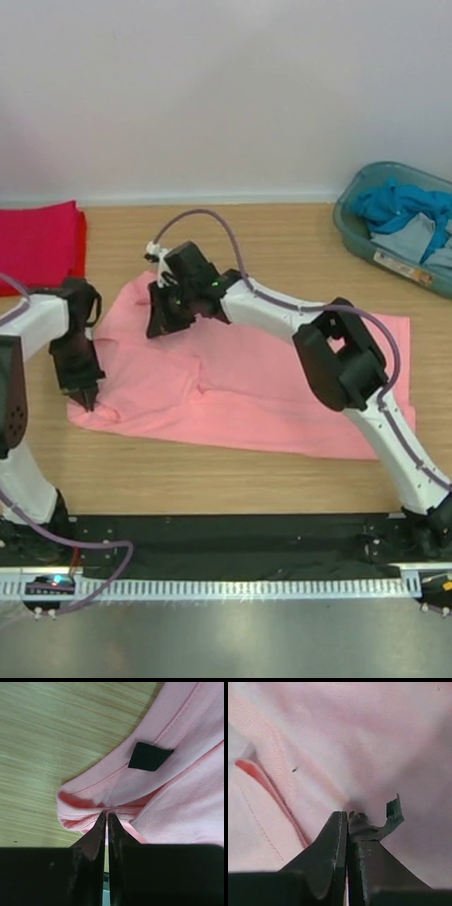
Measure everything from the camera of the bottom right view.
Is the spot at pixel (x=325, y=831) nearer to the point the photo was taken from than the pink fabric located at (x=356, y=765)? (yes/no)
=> yes
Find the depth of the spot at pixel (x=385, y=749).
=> 13.7cm
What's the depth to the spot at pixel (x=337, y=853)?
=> 10.0cm
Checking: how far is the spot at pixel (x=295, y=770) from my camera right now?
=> 16.3cm
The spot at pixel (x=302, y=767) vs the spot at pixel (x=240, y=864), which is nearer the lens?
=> the spot at pixel (x=302, y=767)
